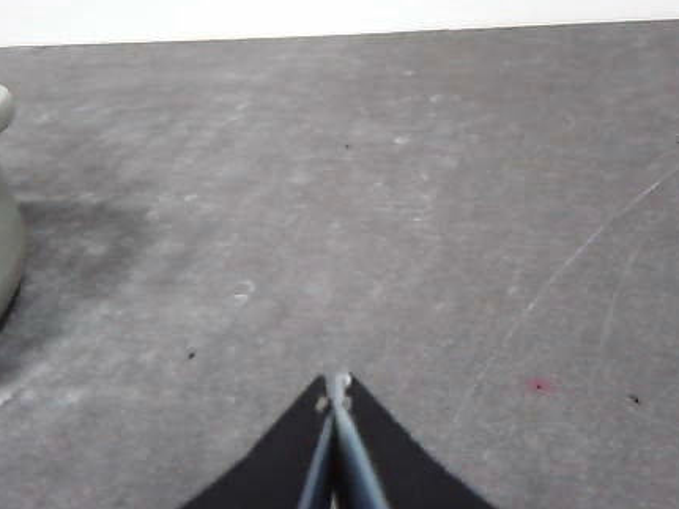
**Question:** how much farther is the surface at [301, 65] compared to the surface at [344, 374]
Answer in a sentence.
**Answer:** The camera's distance to the surface at [301, 65] is greater than its distance to the surface at [344, 374] by 14.8 in.

**Question:** What's the camera's distance to the surface at [490, 219]? Answer in a sentence.
**Answer:** By my estimate, the surface at [490, 219] is 16.3 in from the camera.

**Question:** please estimate depth for the surface at [199, 312]
Answer in a sentence.
**Answer:** From where the picture was taken, the surface at [199, 312] is about 14.5 in away.

**Question:** Please report the distance between the lens and the surface at [430, 232]. Answer in a sentence.
**Answer:** The surface at [430, 232] is at a depth of 16.1 in.

**Question:** distance between the surface at [430, 232] and the surface at [490, 219]? Answer in a sentence.
**Answer:** The direct distance between the surface at [430, 232] and the surface at [490, 219] works out to 1.4 in.

**Question:** The surface at [391, 98] closer than the surface at [594, 465]?
**Answer:** no

